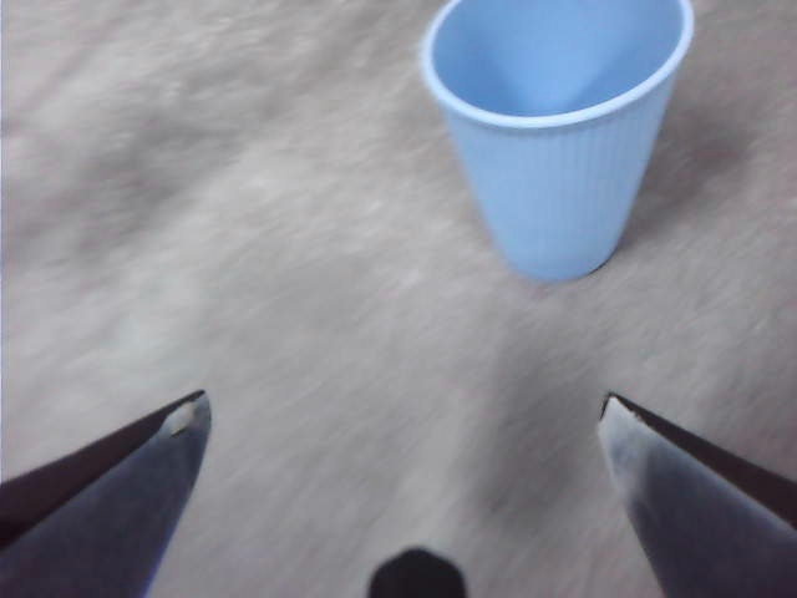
fingertip-to-cup at (558, 123) displacement (m; positive means left and down and forward)	(-0.043, -0.060, 0.053)
